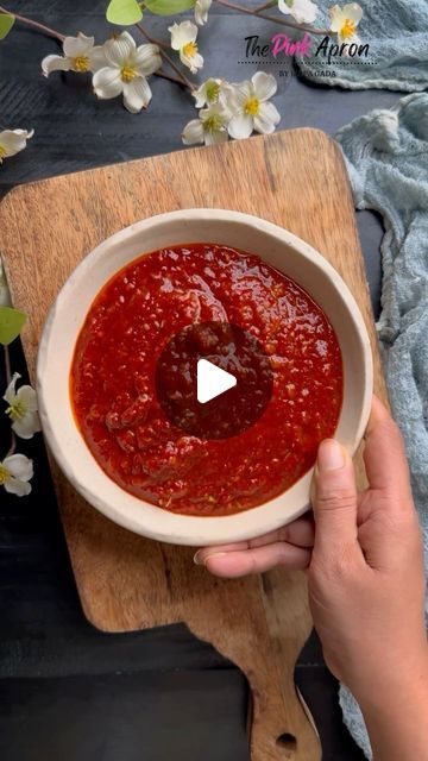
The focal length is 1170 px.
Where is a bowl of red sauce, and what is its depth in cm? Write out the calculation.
Location: (156, 376)
Opposite edges: (99, 509), (306, 243)
Size in the image = √((306 − 99)² + (509 − 243)²) = 337 px
Physical size ≈ 16.1 cm
Distance = focal length × physical size / size in the image = 1170 × 16.1 / 337 = 55.9 cm
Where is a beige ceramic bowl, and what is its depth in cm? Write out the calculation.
Location: (77, 312)
Opposite edges: (85, 497), (296, 238)
Size in the image = √((296 − 85)² + (497 − 238)²) = 334 px
Physical size ≈ 15.8 cm
Distance = focal length × physical size / size in the image = 1170 × 15.8 / 334 = 55.3 cm
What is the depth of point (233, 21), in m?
0.667
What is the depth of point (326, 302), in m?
0.561
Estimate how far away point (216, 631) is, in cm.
61.5
